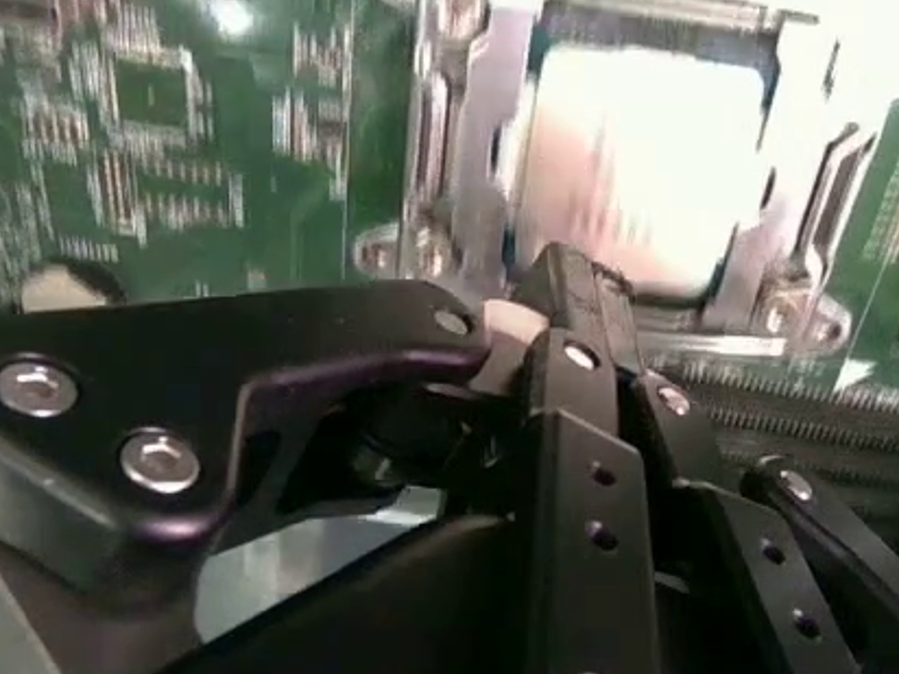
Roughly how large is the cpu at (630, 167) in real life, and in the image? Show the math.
Real size: about 4.8 cm
Opposite edges: (500, 150), (757, 184)
Size in the image = sqrt((757 - 500)^2 + (184 - 150)^2) = 259 px
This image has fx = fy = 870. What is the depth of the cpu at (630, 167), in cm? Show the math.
Depth = focal length * real size / size in the image = 870 * 4.8 / 259 = 16.1 cm
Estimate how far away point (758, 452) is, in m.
0.197
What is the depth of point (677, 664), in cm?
8.2
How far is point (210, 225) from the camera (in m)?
0.180
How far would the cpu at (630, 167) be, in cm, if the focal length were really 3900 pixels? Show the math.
Depth = focal length * real size / size in the image = 3900 * 4.8 / 259 = 72.3 cm
